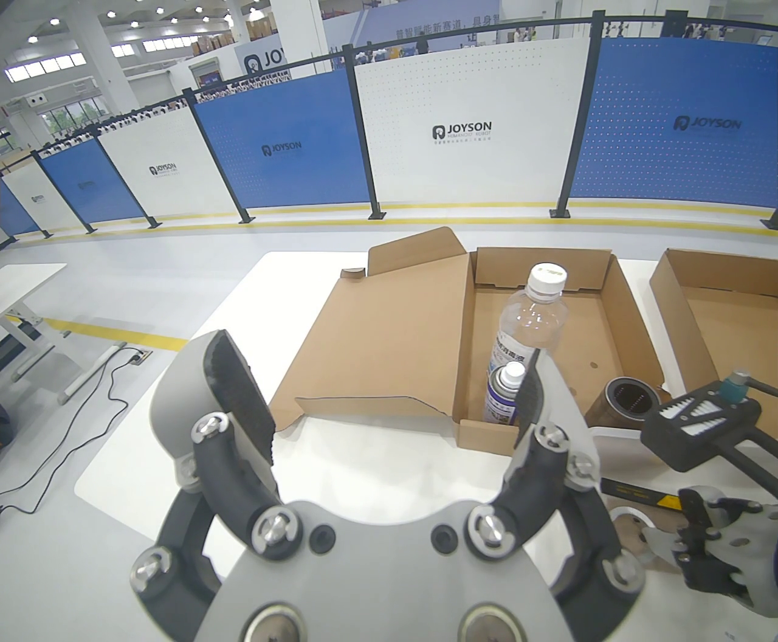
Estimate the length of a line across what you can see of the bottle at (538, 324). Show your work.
Actual size ≈ 5.6 cm
Endpoints: (502, 311), (560, 332)
Size in pixels = √((560 − 502)² + (332 − 311)²) = 62 px
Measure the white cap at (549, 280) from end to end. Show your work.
Actual size ≈ 3.0 cm
Endpoints: (530, 274), (564, 285)
Size in pixels = √((564 − 530)² + (285 − 274)²) = 36 px
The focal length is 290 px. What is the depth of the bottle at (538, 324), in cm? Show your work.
Depth = focal length × actual size / size in pixels = 290 × 5.6 / 62 = 26.2 cm
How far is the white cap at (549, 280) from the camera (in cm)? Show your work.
Depth = focal length × actual size / size in pixels = 290 × 3.0 / 36 = 24.2 cm
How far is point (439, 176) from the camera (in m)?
2.243
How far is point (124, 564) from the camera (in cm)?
104.0
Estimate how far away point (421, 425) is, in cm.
37.1
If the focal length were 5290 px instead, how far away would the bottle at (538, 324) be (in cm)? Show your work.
Depth = focal length × actual size / size in pixels = 5290 × 5.6 / 62 = 477.8 cm
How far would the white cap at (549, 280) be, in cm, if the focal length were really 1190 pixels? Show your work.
Depth = focal length × actual size / size in pixels = 1190 × 3.0 / 36 = 99.2 cm
